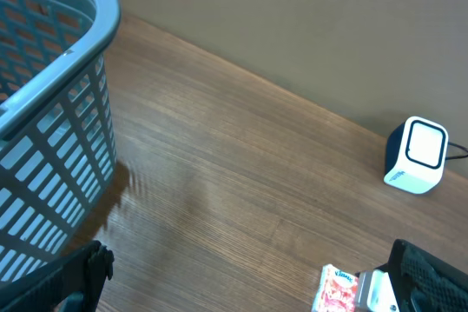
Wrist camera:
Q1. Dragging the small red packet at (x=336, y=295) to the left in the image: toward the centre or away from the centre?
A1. toward the centre

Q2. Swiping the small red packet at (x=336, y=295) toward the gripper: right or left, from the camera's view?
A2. left

